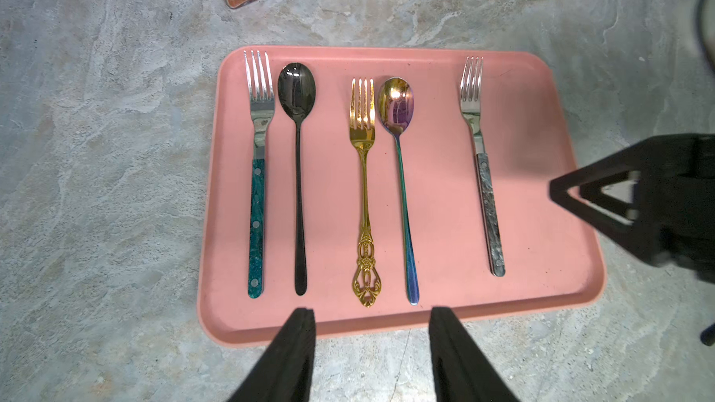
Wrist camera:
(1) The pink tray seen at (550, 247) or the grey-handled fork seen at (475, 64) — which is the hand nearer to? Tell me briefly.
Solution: The pink tray is the closer one.
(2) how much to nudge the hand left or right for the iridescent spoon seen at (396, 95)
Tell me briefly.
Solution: Around 2.4cm to the right.
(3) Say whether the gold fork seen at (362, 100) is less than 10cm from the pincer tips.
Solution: no
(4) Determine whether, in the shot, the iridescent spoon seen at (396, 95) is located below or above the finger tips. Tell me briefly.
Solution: In the shot, the iridescent spoon seen at (396, 95) is above the finger tips.
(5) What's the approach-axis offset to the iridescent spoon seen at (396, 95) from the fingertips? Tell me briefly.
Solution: 21.3cm in the pointing direction.
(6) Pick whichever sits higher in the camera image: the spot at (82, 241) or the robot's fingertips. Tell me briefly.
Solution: In the camera image, the spot at (82, 241) appears higher than the robot's fingertips.
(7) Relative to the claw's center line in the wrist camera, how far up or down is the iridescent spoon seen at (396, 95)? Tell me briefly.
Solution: You need 2.8cm up.
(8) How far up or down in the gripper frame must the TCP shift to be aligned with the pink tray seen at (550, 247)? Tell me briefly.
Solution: Shift 10.3cm down.
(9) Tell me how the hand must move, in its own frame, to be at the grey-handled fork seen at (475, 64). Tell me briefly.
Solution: Move the gripper 12.5cm to the right, 4.9cm up and 27.9cm forward.
